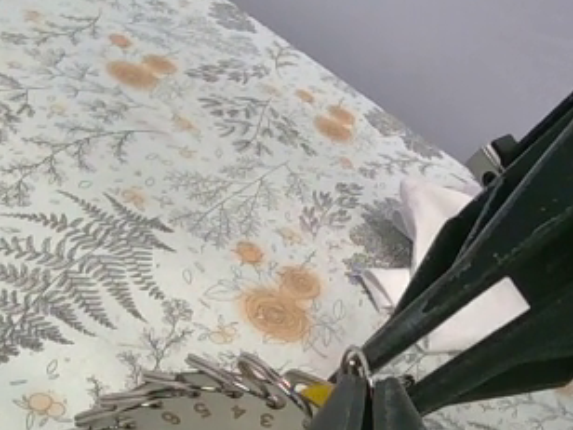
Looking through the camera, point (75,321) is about 37.8 cm away.
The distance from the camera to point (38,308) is 37.6 cm.
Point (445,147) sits 80.0 cm from the camera.
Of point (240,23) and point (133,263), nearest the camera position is point (133,263).
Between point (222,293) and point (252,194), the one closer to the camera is point (222,293).
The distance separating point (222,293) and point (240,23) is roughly 43.2 cm.
